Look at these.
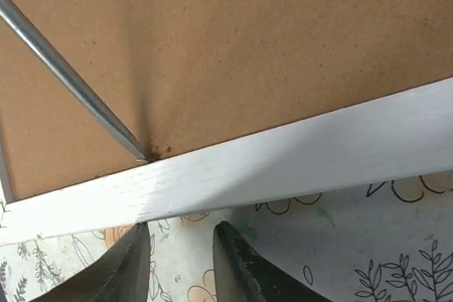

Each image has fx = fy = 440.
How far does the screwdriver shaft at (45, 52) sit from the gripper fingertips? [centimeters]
about 7.2cm
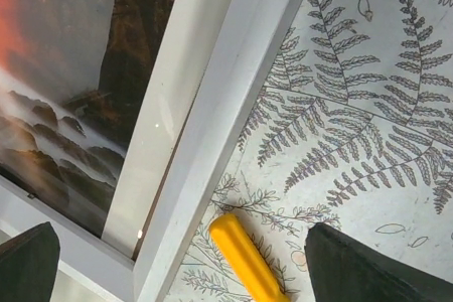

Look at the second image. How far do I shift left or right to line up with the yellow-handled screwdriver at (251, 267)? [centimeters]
3.7cm right
